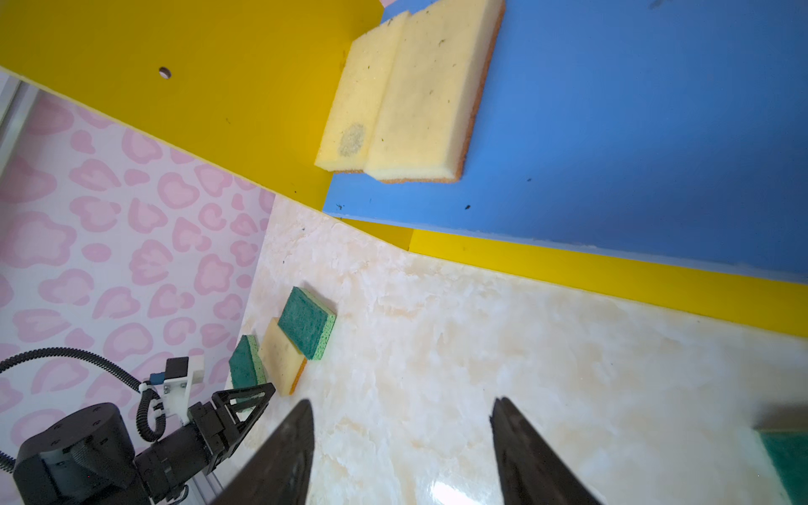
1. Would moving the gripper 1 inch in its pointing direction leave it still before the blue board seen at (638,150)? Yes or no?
Yes.
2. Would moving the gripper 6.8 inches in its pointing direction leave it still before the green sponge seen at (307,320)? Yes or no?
Yes.
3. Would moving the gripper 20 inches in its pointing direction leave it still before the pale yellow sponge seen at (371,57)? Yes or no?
No.
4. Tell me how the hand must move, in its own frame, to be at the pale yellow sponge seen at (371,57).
21 millimetres left, 118 millimetres up, 210 millimetres forward.
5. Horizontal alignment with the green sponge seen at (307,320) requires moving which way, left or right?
Left.
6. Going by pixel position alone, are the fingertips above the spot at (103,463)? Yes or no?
Yes.
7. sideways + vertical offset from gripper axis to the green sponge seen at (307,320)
144 millimetres left, 199 millimetres down.
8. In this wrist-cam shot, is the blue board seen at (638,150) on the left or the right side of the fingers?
Right.
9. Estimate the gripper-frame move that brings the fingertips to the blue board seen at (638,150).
99 millimetres right, 71 millimetres up, 59 millimetres forward.
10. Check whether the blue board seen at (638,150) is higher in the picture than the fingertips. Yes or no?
Yes.
